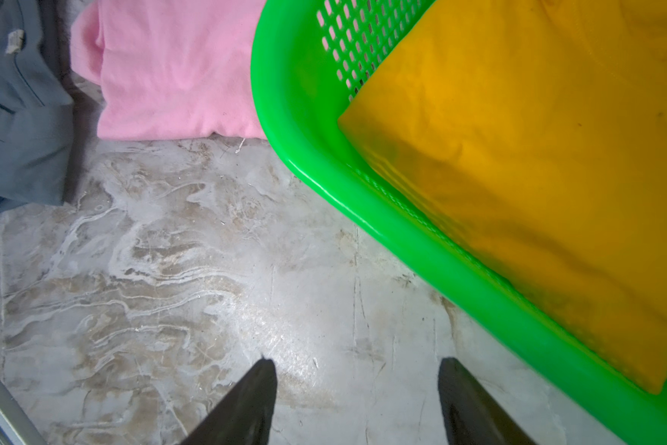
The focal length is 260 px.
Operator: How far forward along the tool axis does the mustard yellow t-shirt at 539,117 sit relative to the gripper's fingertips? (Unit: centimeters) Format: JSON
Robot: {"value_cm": 12.5}
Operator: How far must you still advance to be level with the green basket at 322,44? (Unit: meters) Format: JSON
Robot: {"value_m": 0.113}
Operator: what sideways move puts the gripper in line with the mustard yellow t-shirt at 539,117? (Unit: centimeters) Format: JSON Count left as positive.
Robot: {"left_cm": -12.2}
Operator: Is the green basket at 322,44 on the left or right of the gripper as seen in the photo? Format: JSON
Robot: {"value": "left"}
